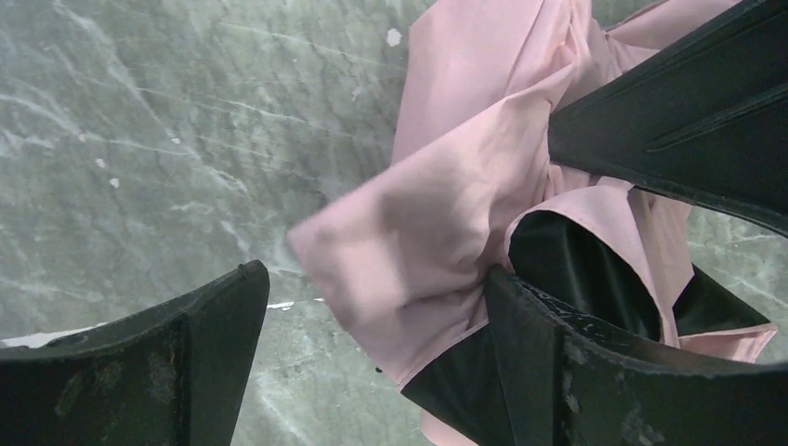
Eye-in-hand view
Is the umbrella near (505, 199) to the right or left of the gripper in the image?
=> Right.
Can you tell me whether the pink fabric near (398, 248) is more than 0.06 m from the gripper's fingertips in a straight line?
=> No.
